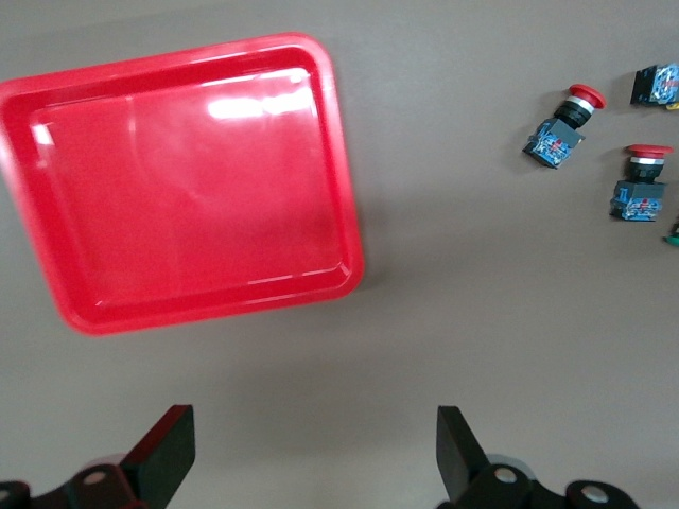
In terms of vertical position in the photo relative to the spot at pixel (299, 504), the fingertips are further up.
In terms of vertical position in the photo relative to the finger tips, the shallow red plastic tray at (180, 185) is further up.
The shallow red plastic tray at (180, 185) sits 13.4 in from the gripper's fingertips.
